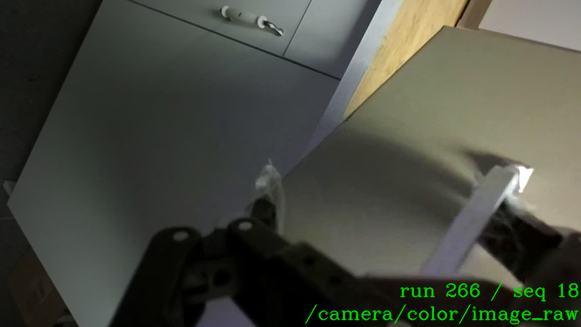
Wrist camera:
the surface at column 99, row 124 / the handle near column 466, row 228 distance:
72.6 cm.
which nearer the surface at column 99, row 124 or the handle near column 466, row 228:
The handle near column 466, row 228.
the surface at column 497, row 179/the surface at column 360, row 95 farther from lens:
The surface at column 360, row 95.
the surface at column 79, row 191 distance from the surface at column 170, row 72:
28.1 cm.
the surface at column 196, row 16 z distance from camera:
63.9 cm.
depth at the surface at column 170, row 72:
64.0 cm.
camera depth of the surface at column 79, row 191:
68.8 cm.
